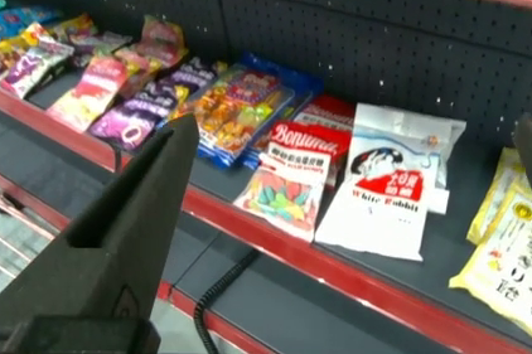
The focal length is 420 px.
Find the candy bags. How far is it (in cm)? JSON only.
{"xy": [286, 155], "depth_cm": 61.1}
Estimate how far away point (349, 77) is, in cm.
71.6
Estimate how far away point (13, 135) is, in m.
1.298
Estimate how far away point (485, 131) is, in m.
0.650
